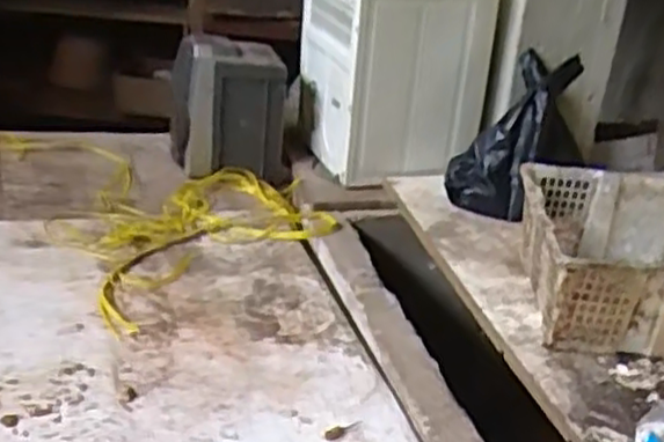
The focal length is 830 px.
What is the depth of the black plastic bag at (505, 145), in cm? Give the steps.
Endpoints: (579, 55), (474, 213)
Real span ≈ 36.9 cm
Span in pixels = √((579 − 474)² + (213 − 55)²) = 190 px
Distance = focal length × real span / span in pixels = 830 × 36.9 / 190 = 161.2 cm
